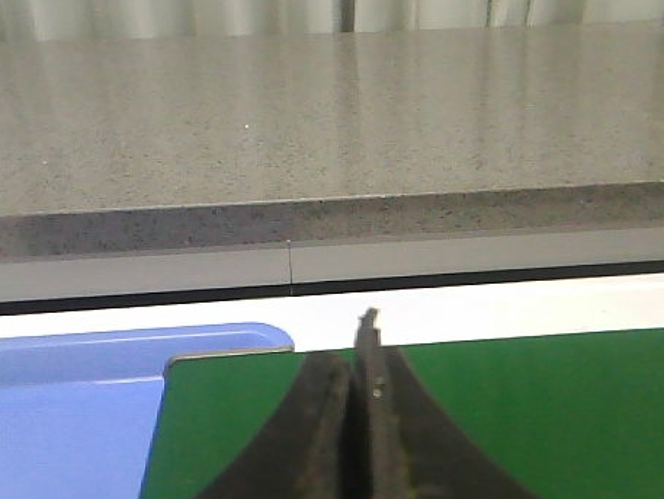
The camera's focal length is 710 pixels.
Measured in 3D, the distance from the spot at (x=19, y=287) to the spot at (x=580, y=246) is 0.490 metres.
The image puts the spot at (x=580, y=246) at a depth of 0.637 metres.
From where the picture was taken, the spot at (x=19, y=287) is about 0.617 metres away.
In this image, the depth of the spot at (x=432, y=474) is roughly 0.078 metres.
